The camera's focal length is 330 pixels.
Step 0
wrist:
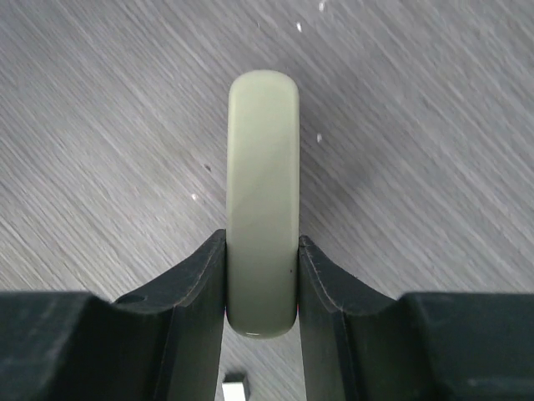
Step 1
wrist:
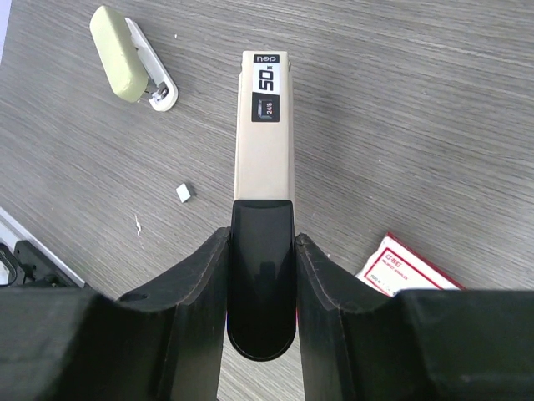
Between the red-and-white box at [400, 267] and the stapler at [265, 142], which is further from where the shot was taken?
red-and-white box

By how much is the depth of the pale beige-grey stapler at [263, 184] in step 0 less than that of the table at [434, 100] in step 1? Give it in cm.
8.7

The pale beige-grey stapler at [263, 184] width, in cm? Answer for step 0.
2.7

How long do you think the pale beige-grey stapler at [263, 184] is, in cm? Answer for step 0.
10.0

